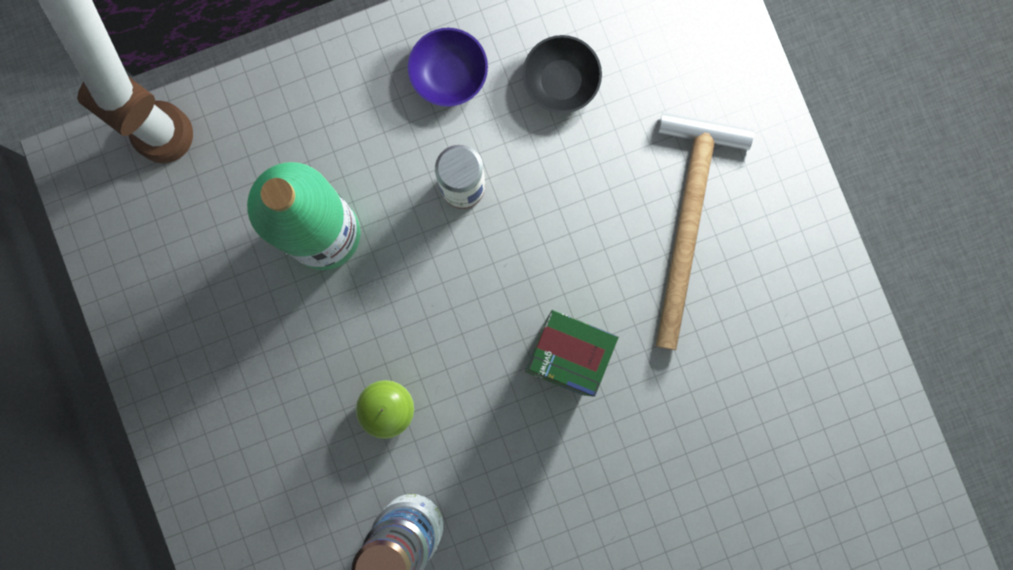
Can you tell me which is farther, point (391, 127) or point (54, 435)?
point (391, 127)

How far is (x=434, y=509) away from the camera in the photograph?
1.441 metres

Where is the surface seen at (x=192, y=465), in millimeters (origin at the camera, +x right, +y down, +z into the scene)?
(-369, 213, 1486)

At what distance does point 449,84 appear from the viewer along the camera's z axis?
1519 millimetres

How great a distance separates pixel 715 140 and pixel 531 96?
0.224 meters

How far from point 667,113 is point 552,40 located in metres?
0.162

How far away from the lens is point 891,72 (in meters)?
2.419

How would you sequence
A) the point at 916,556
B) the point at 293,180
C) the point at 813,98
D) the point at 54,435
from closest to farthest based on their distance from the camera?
the point at 293,180, the point at 54,435, the point at 916,556, the point at 813,98

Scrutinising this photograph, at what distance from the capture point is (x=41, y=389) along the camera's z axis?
136.1 cm

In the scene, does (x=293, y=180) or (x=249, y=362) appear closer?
(x=293, y=180)

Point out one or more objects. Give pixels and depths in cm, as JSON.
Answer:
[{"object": "bottle", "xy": [303, 216], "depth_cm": 124.0}, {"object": "can", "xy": [460, 176], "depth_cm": 137.9}]

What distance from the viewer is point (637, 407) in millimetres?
1492

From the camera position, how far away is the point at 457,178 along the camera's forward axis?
1.379m

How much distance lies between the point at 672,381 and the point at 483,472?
24.6 centimetres

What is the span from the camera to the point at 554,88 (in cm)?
151.9

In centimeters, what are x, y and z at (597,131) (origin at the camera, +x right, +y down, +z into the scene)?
(10.9, -18.4, 151.9)

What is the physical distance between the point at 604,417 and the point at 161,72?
1333 millimetres

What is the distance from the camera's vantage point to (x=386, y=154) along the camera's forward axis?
1516 millimetres
